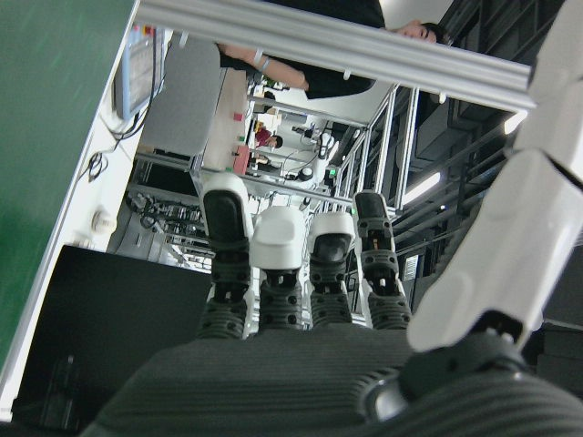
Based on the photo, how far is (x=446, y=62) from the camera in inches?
23.69

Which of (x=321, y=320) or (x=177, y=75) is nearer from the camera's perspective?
(x=321, y=320)

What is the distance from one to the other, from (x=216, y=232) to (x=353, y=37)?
1.628ft

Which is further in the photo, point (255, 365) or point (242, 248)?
point (242, 248)

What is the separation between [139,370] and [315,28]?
1.948 ft

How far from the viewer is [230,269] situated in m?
0.19

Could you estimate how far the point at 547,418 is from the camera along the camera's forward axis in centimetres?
6.7

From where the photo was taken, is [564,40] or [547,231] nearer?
[547,231]

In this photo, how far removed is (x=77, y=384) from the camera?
0.65m

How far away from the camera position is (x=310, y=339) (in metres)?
0.10

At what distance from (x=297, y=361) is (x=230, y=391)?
17mm

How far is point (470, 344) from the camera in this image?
3.34 inches

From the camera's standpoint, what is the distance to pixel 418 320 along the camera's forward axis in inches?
3.91

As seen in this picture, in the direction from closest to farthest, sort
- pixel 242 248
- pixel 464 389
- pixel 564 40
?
pixel 464 389, pixel 564 40, pixel 242 248

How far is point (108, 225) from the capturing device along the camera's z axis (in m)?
1.06

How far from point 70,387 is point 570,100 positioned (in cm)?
73.9

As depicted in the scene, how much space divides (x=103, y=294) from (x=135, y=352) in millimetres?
105

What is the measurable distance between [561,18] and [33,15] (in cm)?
23.7

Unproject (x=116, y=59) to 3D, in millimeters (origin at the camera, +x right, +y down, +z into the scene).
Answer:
(-143, -131, 341)

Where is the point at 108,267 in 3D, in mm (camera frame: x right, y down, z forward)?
(-293, 73, 673)

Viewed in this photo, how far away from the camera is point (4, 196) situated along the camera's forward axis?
0.737ft

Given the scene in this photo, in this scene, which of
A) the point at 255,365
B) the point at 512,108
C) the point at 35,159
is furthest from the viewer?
the point at 512,108

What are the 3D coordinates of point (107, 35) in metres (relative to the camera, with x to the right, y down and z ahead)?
(-0.137, -0.138, 0.312)
